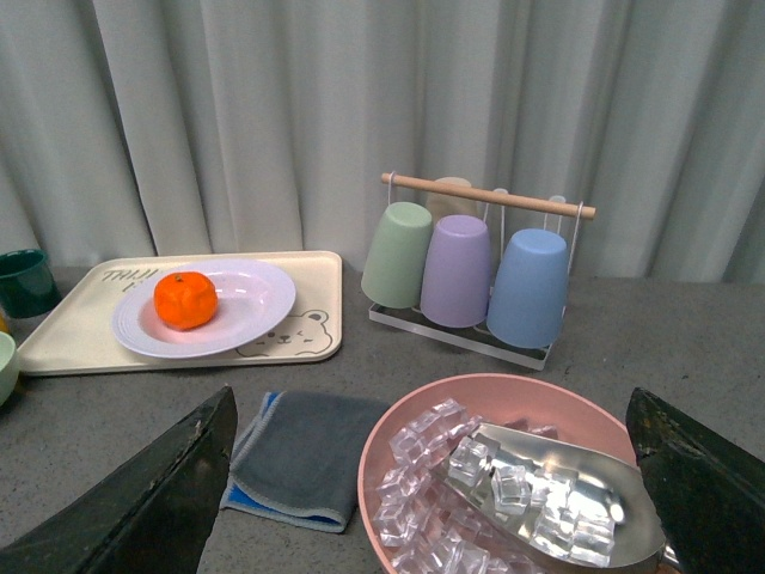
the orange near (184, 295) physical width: 7.3 centimeters.
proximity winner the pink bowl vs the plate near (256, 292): The pink bowl.
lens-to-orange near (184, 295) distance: 57.9 centimeters.
